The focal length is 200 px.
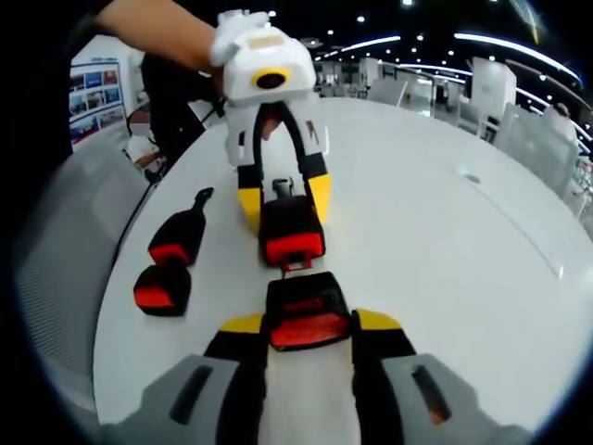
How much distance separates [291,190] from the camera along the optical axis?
0.249m

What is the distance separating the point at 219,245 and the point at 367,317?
0.517ft

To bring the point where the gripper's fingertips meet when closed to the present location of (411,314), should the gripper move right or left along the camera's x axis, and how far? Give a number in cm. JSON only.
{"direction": "right", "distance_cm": 7.6}

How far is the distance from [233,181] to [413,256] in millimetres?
273

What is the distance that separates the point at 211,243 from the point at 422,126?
29.93 inches

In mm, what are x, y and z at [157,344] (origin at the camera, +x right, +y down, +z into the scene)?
(-122, 98, 106)

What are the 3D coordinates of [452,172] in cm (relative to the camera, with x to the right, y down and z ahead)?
(28.2, -10.2, 28.1)

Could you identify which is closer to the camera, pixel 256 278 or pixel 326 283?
pixel 326 283

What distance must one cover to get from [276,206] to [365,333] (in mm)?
137

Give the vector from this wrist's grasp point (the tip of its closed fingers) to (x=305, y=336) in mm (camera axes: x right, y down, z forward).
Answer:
(-3, 0, -28)

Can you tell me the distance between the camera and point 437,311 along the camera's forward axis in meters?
0.115

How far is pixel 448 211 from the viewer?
0.199 m

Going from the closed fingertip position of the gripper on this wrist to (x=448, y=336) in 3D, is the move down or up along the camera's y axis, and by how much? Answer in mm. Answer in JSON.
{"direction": "down", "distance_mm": 19}

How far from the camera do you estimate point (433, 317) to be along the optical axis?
112 millimetres

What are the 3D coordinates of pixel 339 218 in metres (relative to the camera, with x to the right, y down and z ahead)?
(0.038, -0.009, 0.206)

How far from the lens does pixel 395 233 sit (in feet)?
0.599

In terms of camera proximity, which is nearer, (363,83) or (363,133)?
(363,133)

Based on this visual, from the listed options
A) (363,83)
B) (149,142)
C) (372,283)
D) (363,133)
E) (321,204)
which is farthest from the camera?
(363,83)

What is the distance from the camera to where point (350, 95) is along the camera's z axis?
4226mm

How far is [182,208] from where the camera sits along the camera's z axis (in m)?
0.255

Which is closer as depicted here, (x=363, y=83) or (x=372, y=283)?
(x=372, y=283)

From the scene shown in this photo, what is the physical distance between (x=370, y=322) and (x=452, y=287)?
4.01 inches

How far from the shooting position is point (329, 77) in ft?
14.537

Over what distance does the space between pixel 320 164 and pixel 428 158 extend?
0.967ft

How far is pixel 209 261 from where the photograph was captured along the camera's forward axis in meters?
0.173

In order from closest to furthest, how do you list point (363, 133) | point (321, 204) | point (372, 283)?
point (372, 283), point (321, 204), point (363, 133)

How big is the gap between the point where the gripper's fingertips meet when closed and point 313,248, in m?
0.052
